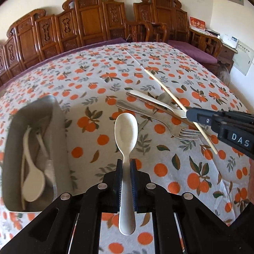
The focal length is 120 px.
Q: From the camera, how far is the white spoon at (125, 133) (centimetres)? Write numbers in words.
A: fifteen centimetres
Q: Is the dark brown chopstick at (142, 100) less than 10 centimetres away from where the picture was taken? Return a boolean.
A: false
Q: Which is the more distant of the grey metal tray at (58, 124) and the spot at (181, 221)?
A: the grey metal tray at (58, 124)
Q: I need to know which is nearer the camera, the metal fork at (185, 133) or the spot at (175, 168).
A: the spot at (175, 168)
